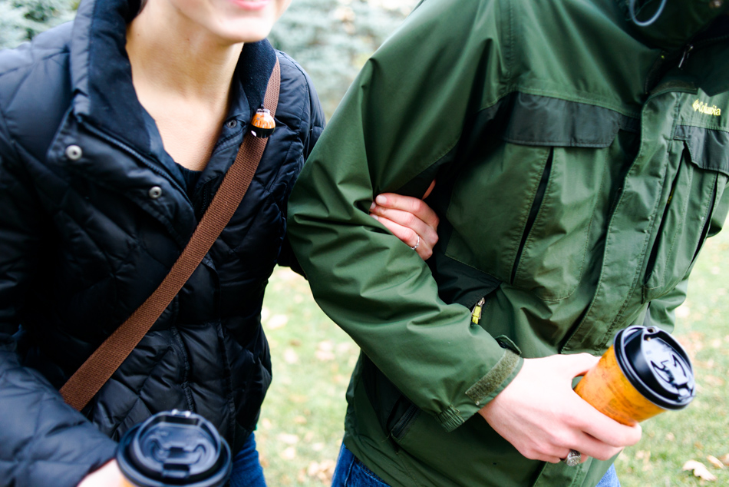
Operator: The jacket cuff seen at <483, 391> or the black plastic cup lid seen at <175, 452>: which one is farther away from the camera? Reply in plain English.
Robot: The jacket cuff is further.
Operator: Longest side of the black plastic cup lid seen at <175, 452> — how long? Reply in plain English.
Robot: About 0.092 meters.
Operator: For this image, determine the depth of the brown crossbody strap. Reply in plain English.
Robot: It's 0.787 meters away.
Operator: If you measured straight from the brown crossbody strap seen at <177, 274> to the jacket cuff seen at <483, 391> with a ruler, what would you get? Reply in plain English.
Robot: Straight line: 0.343 meters.
